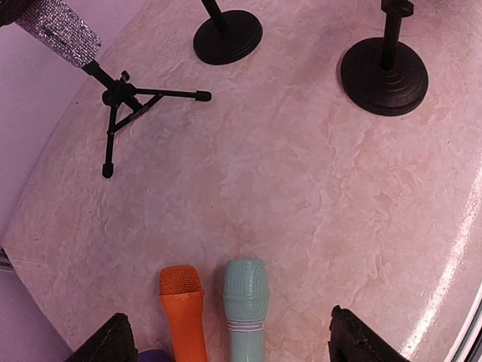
Operator: Which way should I jog the tool to line it up with the mint-green plastic microphone located at (246, 294), left or right? Answer in a sentence.
Robot: For the mint-green plastic microphone located at (246, 294), it's right.
Operator: How deep is the orange plastic microphone located at (181, 290) relative to the fingertips, in the gripper's pointing direction? Tell me briefly.
Robot: 14.1 centimetres.
Operator: How far should the hand move laterally to line up with the orange plastic microphone located at (181, 290)? Reply in plain English.
Robot: Roughly 4.7 centimetres to the left for the orange plastic microphone located at (181, 290).
Operator: Please estimate how far the mint-green plastic microphone located at (246, 294) lies ahead of the gripper tips along its pointing axis. Tell me briefly.
Robot: Looks like 12.5 centimetres.
